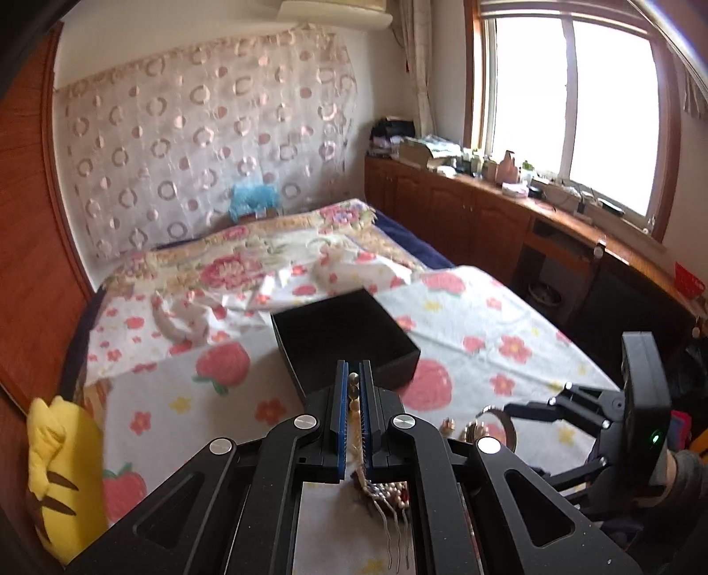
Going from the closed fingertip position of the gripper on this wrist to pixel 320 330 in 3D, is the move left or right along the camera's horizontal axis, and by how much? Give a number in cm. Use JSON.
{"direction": "left", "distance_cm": 4.3}

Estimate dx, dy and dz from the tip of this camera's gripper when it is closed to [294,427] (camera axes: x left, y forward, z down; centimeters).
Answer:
(1.8, -5.5, 0.3)

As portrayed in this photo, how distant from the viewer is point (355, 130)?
191.3 centimetres

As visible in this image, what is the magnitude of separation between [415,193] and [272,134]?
112.8 centimetres

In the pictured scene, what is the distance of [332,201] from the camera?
7.144 ft

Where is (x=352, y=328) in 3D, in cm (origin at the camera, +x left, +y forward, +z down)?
(0.2, 36.3, 3.6)

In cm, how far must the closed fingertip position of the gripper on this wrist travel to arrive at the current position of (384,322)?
19.8

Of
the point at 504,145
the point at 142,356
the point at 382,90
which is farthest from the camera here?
the point at 382,90

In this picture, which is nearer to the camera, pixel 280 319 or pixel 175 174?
pixel 280 319

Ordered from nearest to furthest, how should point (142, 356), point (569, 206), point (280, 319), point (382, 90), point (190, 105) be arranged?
point (280, 319) → point (142, 356) → point (569, 206) → point (190, 105) → point (382, 90)

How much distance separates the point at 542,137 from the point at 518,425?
188.8 cm

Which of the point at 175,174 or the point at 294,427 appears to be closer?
the point at 294,427

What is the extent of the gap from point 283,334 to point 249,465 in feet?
0.887

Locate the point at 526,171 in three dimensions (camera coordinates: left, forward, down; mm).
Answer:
(-1043, 1267, -782)

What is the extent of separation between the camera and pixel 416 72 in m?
1.502

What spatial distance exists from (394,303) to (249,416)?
10.57 inches

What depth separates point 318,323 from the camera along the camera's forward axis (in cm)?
34.4

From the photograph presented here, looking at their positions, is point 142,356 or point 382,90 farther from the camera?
point 382,90

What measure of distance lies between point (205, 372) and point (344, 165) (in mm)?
2119

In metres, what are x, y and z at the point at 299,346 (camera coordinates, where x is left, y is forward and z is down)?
(0.069, 0.343, 0.058)

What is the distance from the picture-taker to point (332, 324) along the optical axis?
1.157 ft

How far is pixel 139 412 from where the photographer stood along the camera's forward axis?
9.56 inches

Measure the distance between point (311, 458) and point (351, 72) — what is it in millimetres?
2390

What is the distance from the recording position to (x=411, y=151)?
65.28 inches

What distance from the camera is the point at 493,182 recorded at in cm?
146.9

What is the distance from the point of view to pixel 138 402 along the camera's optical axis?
0.254m

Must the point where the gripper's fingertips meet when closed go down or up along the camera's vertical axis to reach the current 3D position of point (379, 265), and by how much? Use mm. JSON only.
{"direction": "up", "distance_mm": 146}
